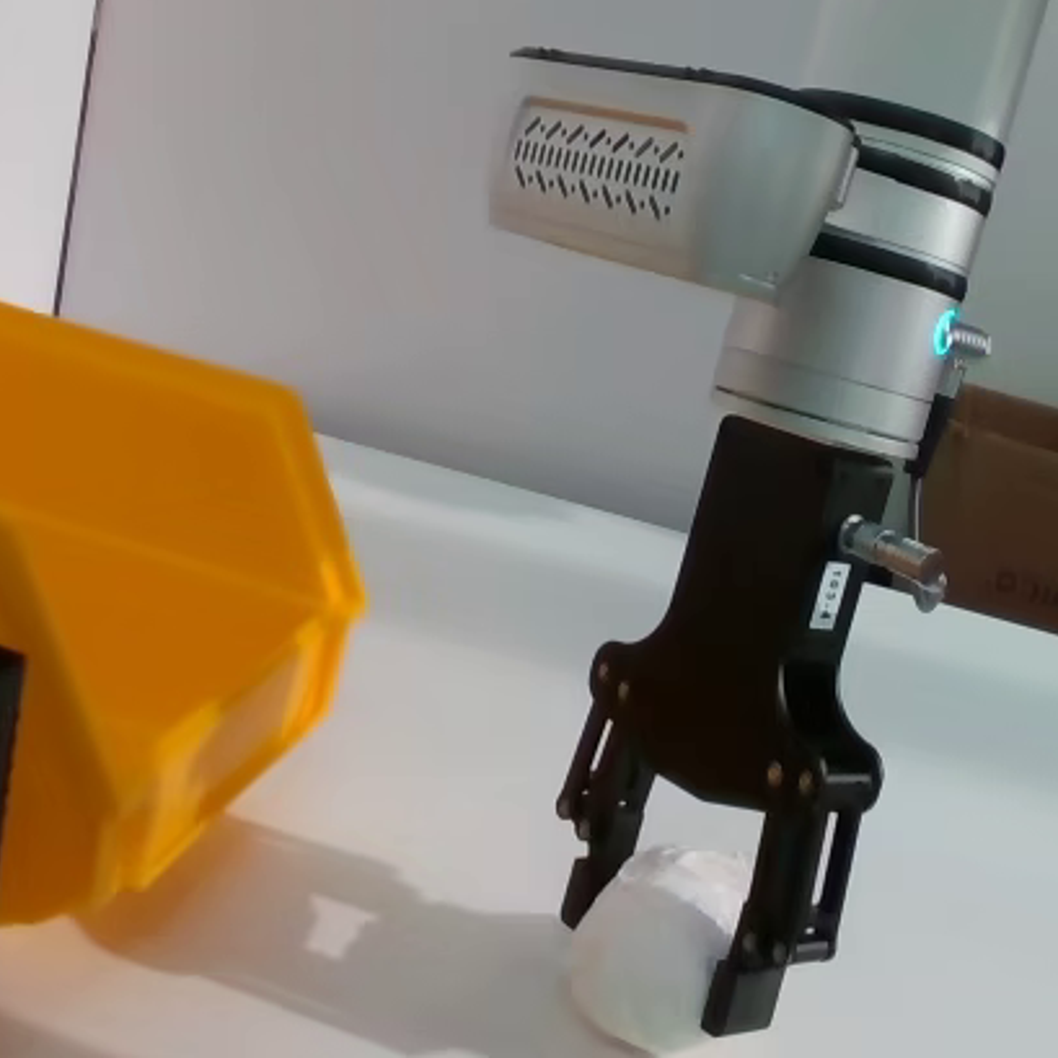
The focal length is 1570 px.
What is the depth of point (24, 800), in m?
0.361
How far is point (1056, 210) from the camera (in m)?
3.030
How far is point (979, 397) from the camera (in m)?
3.108
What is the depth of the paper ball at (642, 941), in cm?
41.9
